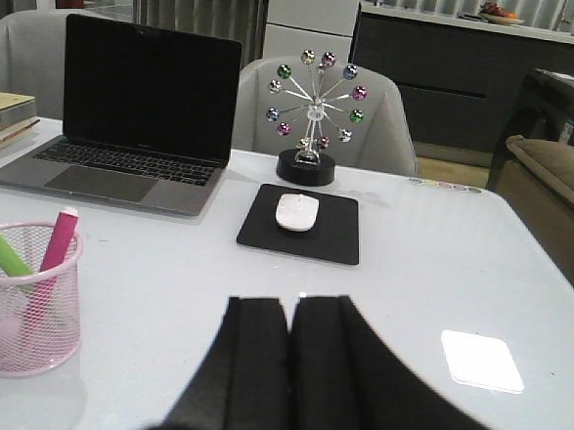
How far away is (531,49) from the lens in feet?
10.277

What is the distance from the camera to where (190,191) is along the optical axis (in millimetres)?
719

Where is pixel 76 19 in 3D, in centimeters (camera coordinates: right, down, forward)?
(-34.6, -32.2, 78.7)

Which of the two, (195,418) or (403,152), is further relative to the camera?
(403,152)

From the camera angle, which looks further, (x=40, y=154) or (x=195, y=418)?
(x=40, y=154)

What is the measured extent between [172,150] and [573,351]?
651 mm

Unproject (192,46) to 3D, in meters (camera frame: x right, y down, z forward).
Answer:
(-0.156, -0.277, 0.787)

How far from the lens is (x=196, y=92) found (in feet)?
2.654

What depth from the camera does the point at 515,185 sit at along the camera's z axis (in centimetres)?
157.9

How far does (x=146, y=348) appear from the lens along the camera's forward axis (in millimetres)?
442

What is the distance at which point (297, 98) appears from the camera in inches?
42.51

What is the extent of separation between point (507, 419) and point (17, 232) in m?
0.454

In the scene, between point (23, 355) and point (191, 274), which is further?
point (191, 274)

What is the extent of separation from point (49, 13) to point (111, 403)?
109.9 centimetres

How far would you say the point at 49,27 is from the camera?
1.158m

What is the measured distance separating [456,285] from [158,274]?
1.187ft

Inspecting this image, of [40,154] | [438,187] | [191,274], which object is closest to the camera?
[191,274]

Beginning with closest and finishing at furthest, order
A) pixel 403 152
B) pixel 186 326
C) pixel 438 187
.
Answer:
pixel 186 326 < pixel 438 187 < pixel 403 152

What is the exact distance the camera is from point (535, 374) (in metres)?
0.484

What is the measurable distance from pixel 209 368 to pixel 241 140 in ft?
3.174

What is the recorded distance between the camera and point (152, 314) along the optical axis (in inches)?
19.00

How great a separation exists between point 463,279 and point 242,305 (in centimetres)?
56.5

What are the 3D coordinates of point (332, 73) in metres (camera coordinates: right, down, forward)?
(0.101, -0.310, 1.052)
